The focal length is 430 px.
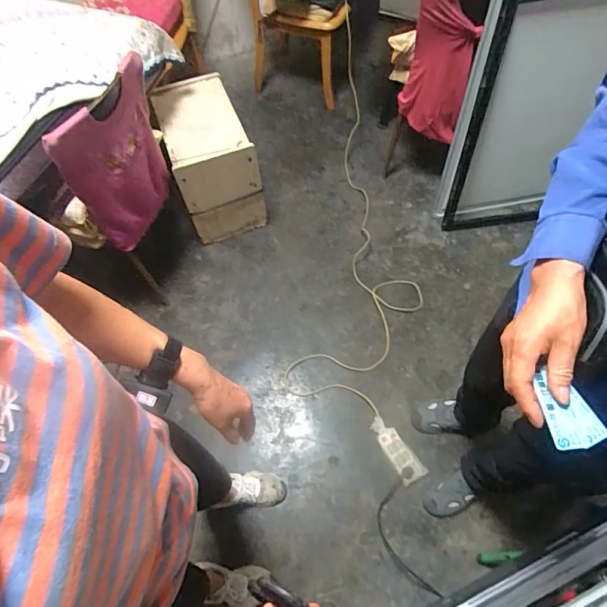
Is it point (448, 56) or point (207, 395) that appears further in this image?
point (448, 56)

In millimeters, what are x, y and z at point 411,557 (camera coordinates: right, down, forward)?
(320, 751, 1270)

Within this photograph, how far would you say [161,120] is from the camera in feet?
4.940

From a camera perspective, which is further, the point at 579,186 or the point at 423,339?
the point at 423,339

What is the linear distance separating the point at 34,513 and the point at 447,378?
1.462 metres

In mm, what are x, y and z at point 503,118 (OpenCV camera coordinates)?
(738, -680, 1583)

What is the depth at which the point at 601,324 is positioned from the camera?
49.7 cm

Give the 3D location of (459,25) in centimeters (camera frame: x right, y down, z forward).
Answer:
(46.4, -82.9, 128.2)

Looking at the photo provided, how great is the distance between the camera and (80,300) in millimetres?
495

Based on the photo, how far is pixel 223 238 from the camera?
1.795 meters

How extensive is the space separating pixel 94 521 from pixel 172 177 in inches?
52.61

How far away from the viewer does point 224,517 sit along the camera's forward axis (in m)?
1.358

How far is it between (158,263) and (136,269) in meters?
0.088

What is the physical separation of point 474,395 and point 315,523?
648 mm

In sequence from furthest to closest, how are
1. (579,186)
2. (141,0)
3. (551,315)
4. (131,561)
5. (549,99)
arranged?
(141,0)
(549,99)
(579,186)
(551,315)
(131,561)

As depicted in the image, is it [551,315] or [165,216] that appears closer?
[551,315]

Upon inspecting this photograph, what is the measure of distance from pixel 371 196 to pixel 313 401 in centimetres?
93.2

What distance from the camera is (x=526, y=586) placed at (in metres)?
0.649

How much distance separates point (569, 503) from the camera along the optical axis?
1247mm

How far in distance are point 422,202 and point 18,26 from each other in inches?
59.59

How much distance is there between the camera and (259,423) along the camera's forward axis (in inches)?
58.19

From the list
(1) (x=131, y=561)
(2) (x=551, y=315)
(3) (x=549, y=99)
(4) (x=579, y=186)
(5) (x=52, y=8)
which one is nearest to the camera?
(1) (x=131, y=561)

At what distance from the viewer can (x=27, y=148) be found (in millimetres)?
1031
